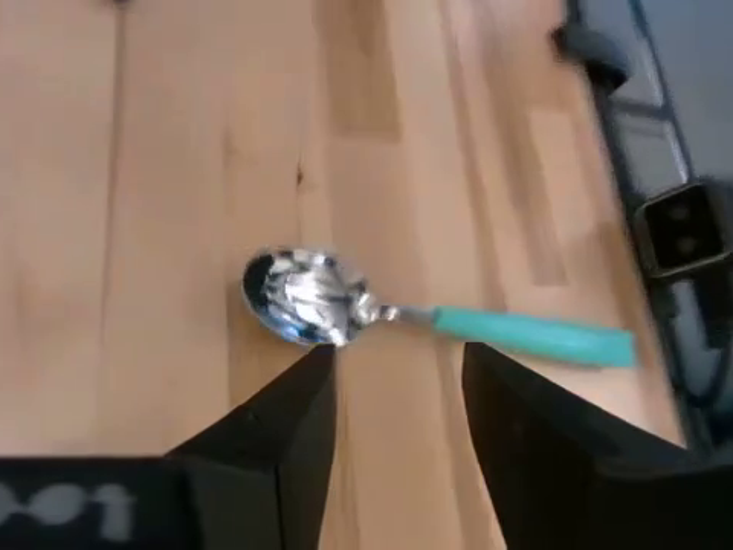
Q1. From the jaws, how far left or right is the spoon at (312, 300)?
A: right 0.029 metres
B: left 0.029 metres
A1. B: left 0.029 metres

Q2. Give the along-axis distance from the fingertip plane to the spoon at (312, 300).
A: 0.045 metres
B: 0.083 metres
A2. B: 0.083 metres

